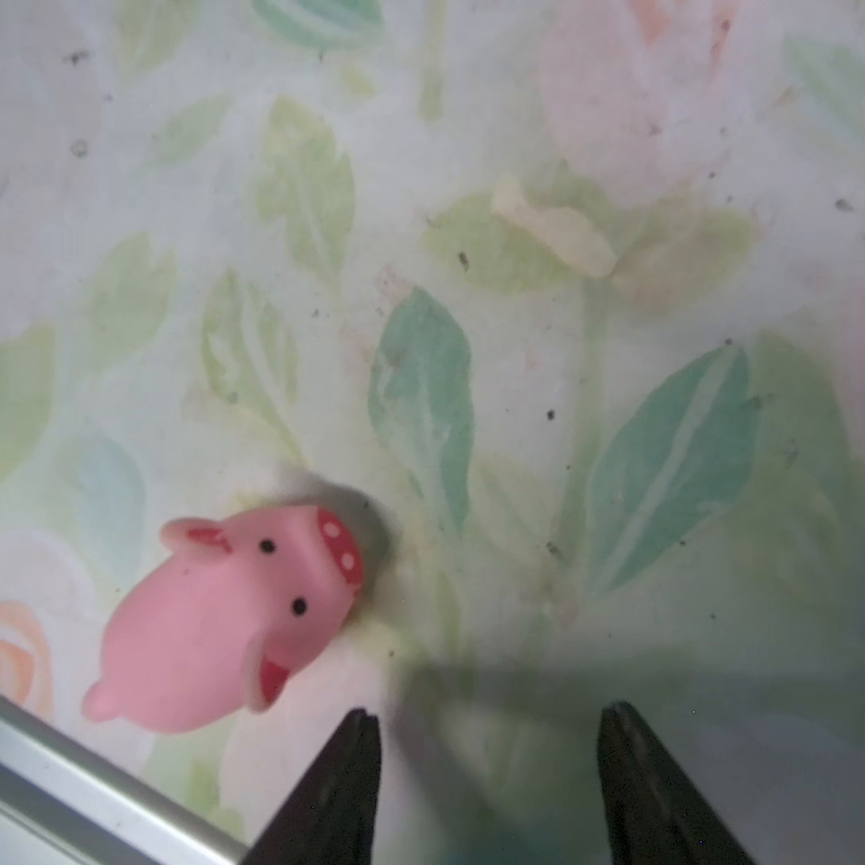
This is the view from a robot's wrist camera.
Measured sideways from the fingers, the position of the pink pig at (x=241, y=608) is 0.040 m left.
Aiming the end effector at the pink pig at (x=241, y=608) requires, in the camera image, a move up.
